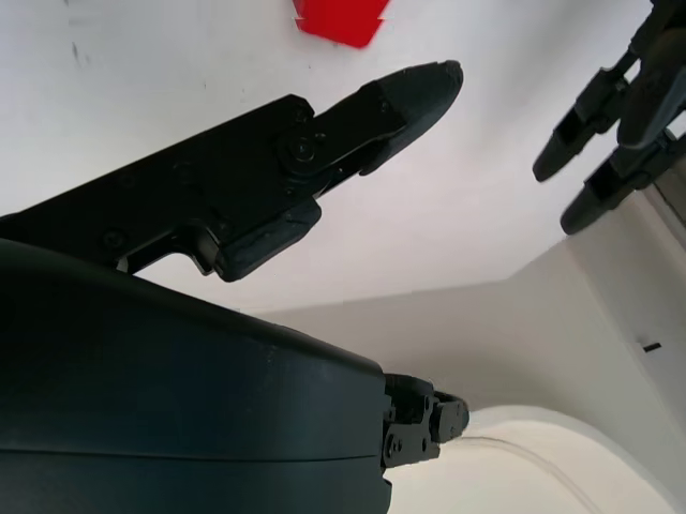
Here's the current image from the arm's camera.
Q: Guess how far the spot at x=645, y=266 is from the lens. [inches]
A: approximately 46 in
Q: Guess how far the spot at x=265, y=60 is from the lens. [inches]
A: approximately 12 in
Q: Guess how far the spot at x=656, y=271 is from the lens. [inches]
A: approximately 47 in
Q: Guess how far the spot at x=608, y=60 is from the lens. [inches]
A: approximately 16 in
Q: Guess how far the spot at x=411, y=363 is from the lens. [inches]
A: approximately 31 in
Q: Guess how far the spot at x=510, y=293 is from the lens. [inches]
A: approximately 37 in
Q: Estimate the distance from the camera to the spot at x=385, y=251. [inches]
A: approximately 26 in
